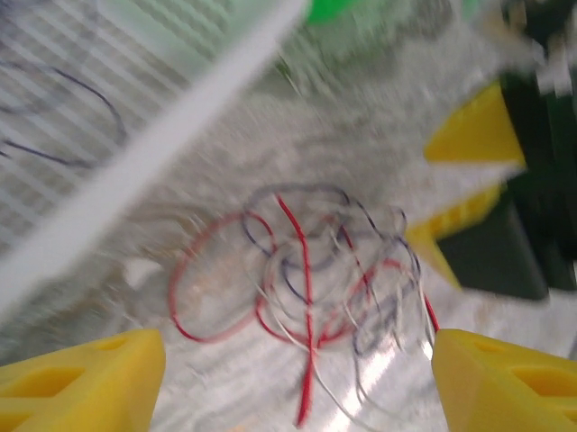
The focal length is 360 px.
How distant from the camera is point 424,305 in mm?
271

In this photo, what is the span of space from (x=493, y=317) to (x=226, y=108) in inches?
10.74

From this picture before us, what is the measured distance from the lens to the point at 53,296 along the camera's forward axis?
201mm

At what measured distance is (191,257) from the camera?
231mm

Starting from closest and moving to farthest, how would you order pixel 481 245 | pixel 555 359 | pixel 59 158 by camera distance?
pixel 555 359 < pixel 481 245 < pixel 59 158

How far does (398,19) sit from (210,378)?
1.236 feet

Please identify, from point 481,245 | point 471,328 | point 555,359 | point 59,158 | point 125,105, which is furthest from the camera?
point 471,328

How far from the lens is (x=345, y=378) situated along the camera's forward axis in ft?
0.778

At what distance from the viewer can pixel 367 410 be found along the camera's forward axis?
0.771 ft

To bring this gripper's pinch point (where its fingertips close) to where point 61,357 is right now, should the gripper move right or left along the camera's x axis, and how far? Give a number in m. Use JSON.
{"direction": "left", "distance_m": 0.050}

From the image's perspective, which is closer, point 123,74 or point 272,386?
point 272,386

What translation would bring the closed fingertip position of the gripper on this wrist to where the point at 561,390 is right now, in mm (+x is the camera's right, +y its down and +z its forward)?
(50, -1, -25)

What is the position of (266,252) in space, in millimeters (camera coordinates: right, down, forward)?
(-18, 25, 248)

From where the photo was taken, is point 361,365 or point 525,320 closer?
point 361,365

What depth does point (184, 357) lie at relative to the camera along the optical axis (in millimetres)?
212

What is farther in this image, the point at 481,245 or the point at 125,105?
the point at 125,105

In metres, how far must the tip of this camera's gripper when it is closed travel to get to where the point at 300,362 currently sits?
0.152

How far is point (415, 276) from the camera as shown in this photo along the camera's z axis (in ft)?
0.910

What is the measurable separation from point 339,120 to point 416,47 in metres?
0.140

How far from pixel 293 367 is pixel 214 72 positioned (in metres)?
0.182

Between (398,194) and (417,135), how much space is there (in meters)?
0.068

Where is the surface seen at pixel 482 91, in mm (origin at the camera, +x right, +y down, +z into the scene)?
(121, -80, 223)

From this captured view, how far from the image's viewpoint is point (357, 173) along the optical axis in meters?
0.291

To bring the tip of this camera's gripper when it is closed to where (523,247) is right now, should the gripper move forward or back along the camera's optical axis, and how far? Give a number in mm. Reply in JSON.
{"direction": "forward", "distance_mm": 50}

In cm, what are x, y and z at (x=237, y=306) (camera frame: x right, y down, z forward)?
(-3.6, 5.9, 23.1)

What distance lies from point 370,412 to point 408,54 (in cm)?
32.5

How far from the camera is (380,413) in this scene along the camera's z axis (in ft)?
0.777
